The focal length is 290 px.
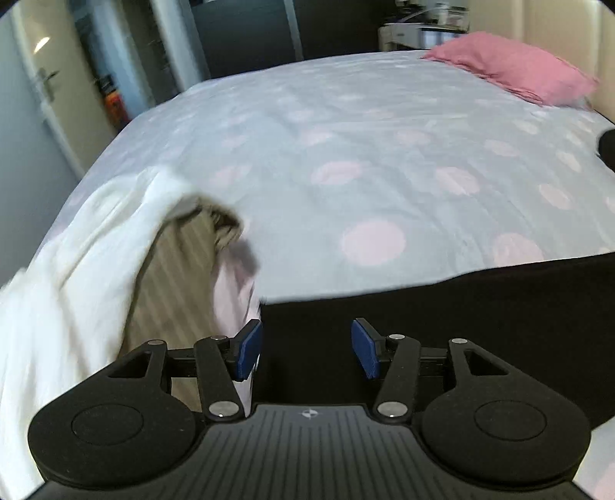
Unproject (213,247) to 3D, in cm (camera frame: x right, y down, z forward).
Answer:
(-8.4, -0.9, 24.2)

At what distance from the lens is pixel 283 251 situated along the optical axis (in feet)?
1.04

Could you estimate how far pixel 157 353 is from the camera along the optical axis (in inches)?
3.28

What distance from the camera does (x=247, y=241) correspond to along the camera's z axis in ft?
1.10

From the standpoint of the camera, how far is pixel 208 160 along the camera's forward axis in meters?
0.52

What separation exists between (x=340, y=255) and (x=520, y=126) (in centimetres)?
56.7

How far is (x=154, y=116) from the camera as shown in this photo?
0.94 meters

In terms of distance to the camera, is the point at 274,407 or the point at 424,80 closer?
the point at 274,407

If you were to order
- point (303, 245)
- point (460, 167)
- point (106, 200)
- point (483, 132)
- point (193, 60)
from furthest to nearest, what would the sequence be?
point (193, 60), point (483, 132), point (460, 167), point (303, 245), point (106, 200)

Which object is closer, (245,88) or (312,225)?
(312,225)

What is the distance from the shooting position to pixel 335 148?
462 mm

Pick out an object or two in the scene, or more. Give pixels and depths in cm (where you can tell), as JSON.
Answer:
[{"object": "door", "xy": [42, 96]}, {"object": "pink pillow", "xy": [515, 73], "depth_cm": 63.3}, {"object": "wide bed", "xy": [384, 127], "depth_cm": 50.1}]

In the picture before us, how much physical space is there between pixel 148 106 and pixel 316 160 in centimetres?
322.6

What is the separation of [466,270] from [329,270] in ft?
0.46

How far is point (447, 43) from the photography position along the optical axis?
923 mm

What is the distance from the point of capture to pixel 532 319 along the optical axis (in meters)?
0.18

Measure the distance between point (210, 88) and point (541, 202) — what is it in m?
1.22

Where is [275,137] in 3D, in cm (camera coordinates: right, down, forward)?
(-6.7, -23.6, 53.2)
